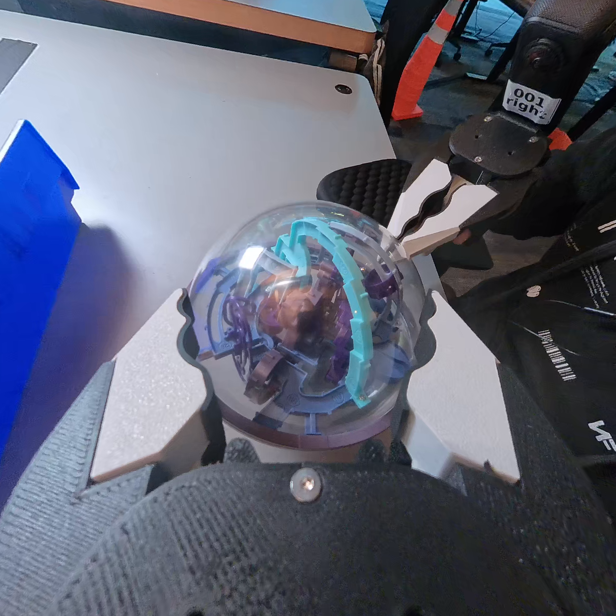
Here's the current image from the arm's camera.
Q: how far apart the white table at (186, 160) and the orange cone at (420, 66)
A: ~85.8in
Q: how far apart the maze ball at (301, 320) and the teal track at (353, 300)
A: ~1.0in
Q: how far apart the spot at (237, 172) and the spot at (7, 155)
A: ~8.8in
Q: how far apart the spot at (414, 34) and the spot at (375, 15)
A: ~112.2in
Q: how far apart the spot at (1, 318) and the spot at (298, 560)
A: ~10.1in
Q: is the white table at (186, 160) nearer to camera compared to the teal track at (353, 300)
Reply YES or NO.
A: NO
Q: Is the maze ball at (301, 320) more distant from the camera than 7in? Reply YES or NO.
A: NO
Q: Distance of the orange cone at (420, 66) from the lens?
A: ~68.2in
